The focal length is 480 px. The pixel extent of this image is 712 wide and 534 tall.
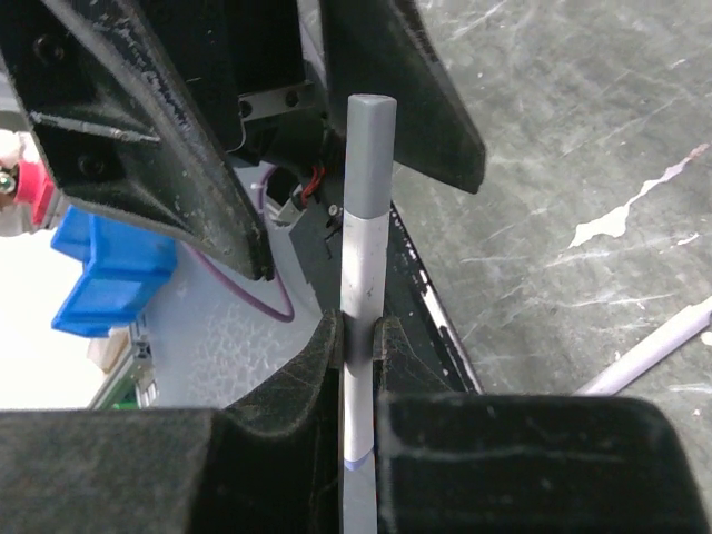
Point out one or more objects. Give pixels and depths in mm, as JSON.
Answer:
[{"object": "desk", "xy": [631, 134], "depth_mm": 270}]

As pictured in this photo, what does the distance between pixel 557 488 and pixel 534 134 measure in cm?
32.3

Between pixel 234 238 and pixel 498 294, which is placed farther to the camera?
pixel 498 294

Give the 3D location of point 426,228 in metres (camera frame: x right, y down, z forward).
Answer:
(0.056, -0.030, 0.378)

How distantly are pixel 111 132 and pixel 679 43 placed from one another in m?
0.290

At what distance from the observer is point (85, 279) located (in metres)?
0.658

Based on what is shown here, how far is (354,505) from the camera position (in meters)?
0.061

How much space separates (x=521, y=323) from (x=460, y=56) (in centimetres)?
21.2

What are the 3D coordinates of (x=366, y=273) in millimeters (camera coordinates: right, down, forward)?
(3, 2, 130)

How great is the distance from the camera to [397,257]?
1.299ft

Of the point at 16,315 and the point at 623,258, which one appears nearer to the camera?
the point at 623,258

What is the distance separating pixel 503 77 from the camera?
339 millimetres

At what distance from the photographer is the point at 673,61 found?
257 mm

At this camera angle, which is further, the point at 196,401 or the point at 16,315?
the point at 16,315

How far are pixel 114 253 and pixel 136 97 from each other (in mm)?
608

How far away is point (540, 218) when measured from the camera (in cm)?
30.7

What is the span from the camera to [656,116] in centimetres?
26.0

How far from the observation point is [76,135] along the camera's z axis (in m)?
0.136
